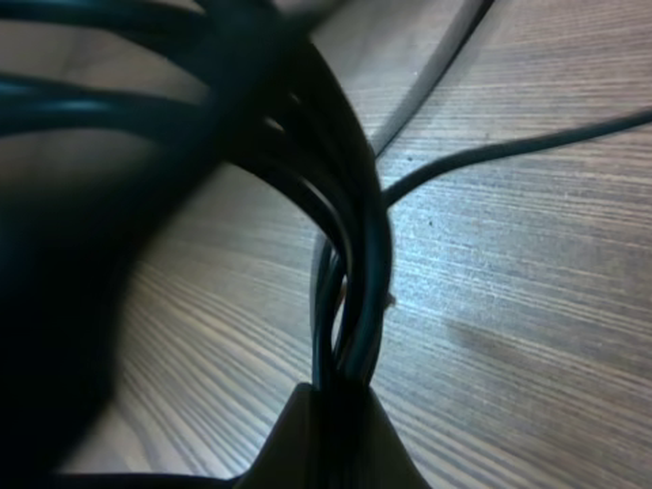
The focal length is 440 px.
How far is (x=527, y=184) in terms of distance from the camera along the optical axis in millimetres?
199

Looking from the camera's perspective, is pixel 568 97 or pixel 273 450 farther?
pixel 568 97

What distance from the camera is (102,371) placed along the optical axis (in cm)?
39.1

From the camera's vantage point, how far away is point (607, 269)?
0.171 metres

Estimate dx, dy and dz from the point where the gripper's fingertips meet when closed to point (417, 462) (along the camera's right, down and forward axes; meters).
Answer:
(0.040, 0.066, 0.106)

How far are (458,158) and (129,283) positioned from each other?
31.5 cm

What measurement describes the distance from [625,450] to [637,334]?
0.042 meters

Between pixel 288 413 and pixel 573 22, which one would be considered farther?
pixel 573 22

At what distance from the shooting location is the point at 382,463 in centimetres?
6.1

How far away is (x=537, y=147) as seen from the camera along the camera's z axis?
0.201m

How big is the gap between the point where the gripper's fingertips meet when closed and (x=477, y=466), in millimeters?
124

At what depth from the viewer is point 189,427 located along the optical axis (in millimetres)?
307

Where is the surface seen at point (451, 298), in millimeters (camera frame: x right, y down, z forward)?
(60, 26, 210)

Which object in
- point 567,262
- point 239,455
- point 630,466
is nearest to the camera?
point 630,466

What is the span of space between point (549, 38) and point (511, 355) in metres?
0.152

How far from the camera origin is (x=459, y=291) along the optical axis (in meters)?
0.207

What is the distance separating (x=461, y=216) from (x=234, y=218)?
0.582 feet

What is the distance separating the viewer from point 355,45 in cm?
29.5

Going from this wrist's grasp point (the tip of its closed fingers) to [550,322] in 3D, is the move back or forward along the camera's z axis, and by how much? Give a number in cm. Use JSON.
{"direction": "forward", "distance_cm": 8.5}

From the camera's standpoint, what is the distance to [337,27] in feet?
1.021

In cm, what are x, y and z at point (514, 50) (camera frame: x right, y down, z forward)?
(9.6, -9.8, 22.0)

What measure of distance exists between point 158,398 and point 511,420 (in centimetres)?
26.2

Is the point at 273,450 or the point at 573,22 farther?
the point at 573,22

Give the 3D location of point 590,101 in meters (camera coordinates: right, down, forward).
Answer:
(0.117, -0.063, 0.190)

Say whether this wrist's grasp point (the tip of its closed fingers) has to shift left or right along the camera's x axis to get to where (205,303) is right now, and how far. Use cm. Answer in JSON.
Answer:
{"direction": "left", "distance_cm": 9.1}

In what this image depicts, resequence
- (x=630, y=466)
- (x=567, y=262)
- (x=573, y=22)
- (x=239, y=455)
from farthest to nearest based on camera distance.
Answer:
1. (x=239, y=455)
2. (x=573, y=22)
3. (x=567, y=262)
4. (x=630, y=466)

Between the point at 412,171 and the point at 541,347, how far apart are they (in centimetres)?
11.1
